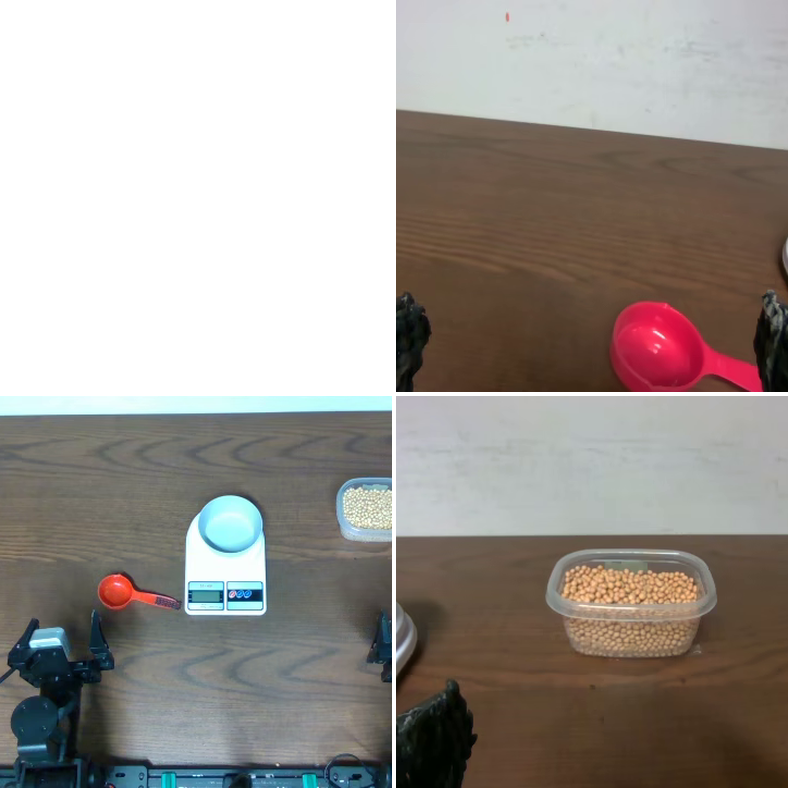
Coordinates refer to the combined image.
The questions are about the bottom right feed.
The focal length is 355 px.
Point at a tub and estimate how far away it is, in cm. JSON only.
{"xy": [554, 598], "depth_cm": 31.7}
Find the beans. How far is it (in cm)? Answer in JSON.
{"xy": [630, 586], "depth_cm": 37.5}
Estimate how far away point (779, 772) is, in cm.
25.2
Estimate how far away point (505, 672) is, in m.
0.331
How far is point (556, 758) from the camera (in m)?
0.258
